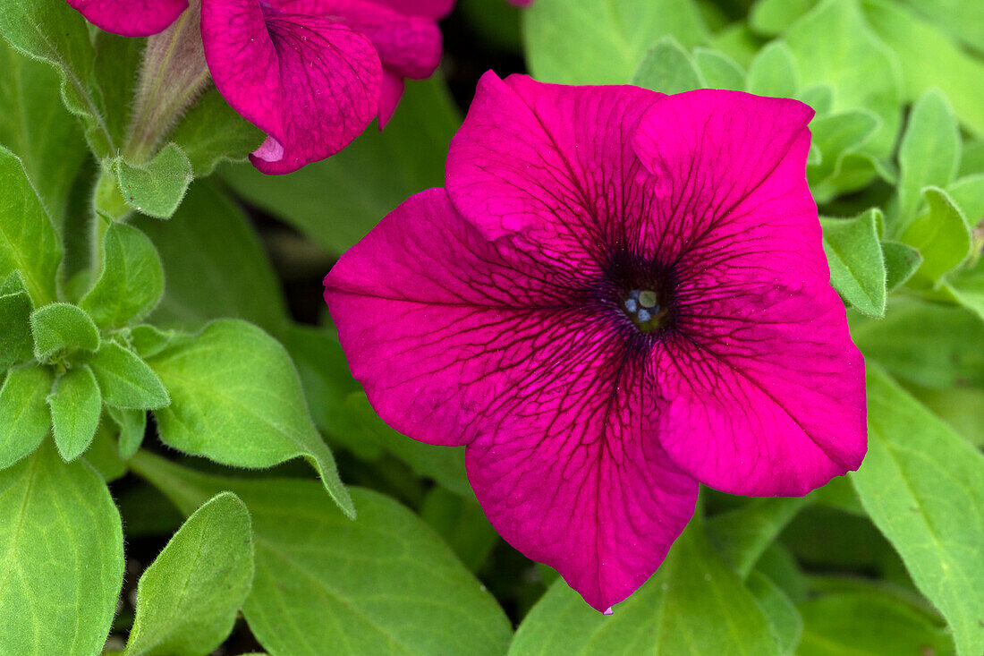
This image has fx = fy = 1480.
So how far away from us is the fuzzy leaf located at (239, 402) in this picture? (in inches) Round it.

around 8 in

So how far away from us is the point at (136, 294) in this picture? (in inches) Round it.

around 8 in

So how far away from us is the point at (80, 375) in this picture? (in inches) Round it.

around 8 in

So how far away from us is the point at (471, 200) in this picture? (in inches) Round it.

around 7 in

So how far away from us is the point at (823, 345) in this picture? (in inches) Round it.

around 7 in

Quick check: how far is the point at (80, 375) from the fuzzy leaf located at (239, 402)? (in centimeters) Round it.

around 2 cm

